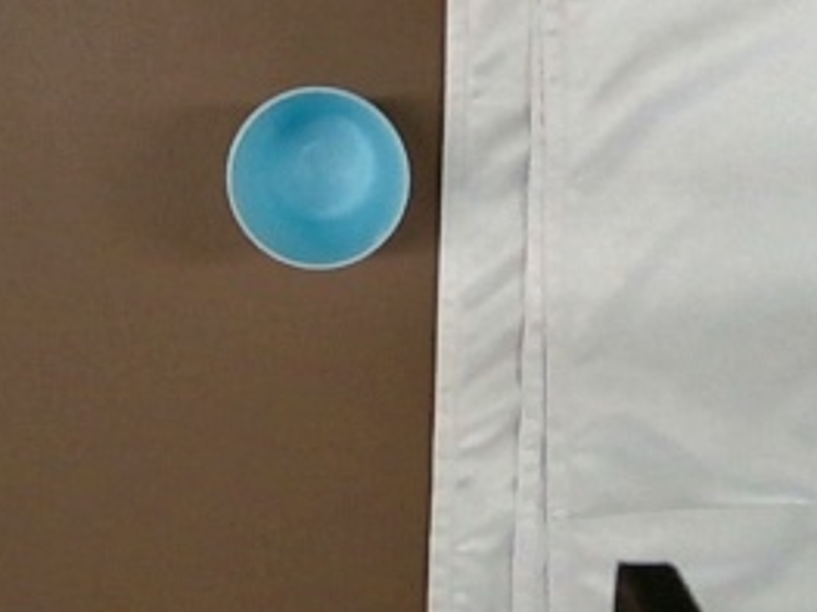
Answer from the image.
Input: Would you mind estimating how wide the blue cup is? No need to be exact.
Output: around 8 cm
Input: What's the z-distance of the blue cup from the camera? No need to be exact.
Output: around 59 cm
